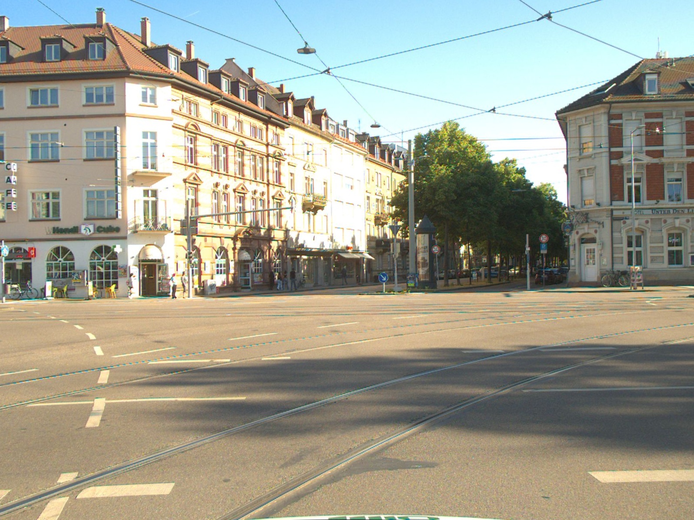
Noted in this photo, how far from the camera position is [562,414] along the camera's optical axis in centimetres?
696

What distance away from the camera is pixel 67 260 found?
50.3 metres

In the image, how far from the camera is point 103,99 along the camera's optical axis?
5058 cm

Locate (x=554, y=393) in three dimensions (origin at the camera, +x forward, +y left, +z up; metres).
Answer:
(7.92, -2.35, -1.44)

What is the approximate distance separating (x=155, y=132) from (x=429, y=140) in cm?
2236

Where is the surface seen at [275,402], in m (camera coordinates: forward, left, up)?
(7.70, 0.79, -1.49)

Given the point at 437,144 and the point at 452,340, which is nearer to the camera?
the point at 452,340

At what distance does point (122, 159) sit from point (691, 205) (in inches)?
1461

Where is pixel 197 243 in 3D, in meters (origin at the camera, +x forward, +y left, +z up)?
(51.37, 10.95, 1.18)

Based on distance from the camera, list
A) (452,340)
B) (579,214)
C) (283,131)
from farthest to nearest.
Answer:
1. (283,131)
2. (579,214)
3. (452,340)

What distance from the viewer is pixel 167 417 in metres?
7.02

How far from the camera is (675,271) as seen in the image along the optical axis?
44.3 m

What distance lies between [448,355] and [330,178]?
214 feet

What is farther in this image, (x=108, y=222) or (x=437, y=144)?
(x=437, y=144)

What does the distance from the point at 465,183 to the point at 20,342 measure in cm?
4472

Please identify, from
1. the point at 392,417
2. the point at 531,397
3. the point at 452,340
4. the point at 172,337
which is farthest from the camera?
the point at 172,337

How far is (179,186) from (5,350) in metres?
36.9

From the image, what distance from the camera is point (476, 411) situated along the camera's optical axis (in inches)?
279

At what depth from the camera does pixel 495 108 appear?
1861 cm

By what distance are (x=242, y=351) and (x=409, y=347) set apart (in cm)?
296

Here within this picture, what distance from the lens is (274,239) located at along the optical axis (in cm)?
6280

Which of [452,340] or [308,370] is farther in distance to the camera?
[452,340]

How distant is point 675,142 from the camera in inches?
1757
